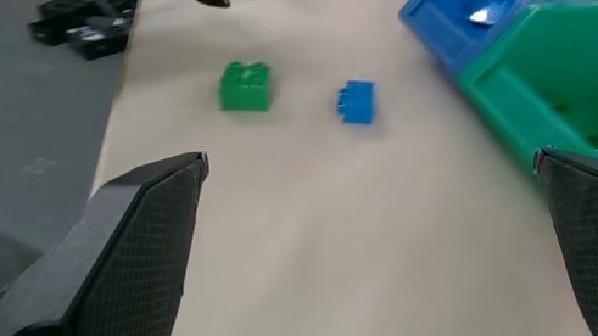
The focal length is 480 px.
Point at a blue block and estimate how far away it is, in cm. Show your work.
Position in the image: (356, 96)
Opposite edges: (337, 102), (373, 102)
Span in pixels = 373 − 337 = 36 px
Physical span ≈ 2.4 cm
Distance = focal length × physical span ÷ span in pixels = 480 × 2.4 ÷ 36 = 32.0 cm
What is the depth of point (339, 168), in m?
0.270
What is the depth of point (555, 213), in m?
0.095
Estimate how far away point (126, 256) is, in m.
0.066
